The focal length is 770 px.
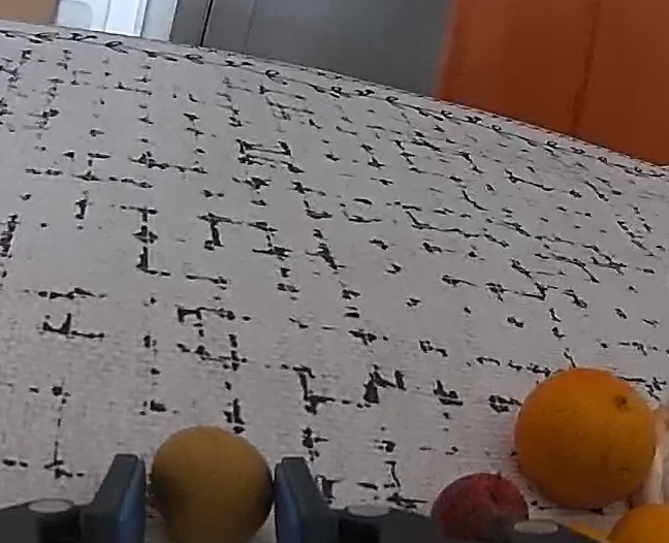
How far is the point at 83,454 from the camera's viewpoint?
16.5cm

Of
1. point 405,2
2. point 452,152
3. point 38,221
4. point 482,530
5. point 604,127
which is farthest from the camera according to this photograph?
point 405,2

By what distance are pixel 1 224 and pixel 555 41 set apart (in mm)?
680

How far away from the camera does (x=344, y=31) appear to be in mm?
1678

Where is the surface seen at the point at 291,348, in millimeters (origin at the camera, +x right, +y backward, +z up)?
(-12, -222, -22)

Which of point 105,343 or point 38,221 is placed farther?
point 38,221

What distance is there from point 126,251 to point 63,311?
0.135 feet

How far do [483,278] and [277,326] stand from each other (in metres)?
0.10

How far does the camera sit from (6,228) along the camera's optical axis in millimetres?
230

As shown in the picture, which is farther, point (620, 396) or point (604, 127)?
point (604, 127)

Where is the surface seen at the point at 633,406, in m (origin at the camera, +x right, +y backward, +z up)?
(0.085, -0.202, -0.036)

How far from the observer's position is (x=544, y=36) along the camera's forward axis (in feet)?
2.46

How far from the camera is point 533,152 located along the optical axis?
47.8cm

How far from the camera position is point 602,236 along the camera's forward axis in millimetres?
388

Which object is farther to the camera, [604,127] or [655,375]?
[604,127]

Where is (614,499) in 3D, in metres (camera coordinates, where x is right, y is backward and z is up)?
(0.082, -0.204, -0.064)

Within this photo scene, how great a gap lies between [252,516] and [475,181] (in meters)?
0.28

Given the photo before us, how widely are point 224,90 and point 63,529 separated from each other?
0.33 metres

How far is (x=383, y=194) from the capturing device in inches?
13.34

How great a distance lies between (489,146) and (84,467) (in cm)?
35.7

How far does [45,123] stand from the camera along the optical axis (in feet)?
1.00

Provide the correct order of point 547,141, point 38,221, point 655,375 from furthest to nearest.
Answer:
point 547,141 > point 655,375 > point 38,221

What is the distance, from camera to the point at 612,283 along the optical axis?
1.107ft
